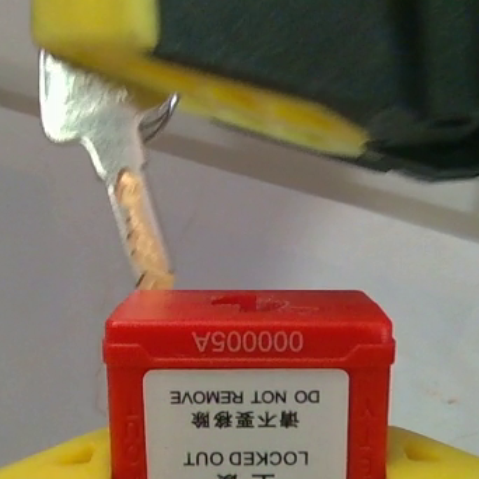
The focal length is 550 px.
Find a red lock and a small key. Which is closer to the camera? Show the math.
Red lock: pixel (248, 395), depth ≈ 7.2 cm
Small key: pixel (87, 109), depth ≈ 9.8 cm
Comparison: 7.2 < 9.8
Closer: red lock
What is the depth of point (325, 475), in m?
0.073
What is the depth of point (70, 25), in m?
0.085
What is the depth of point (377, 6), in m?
0.068
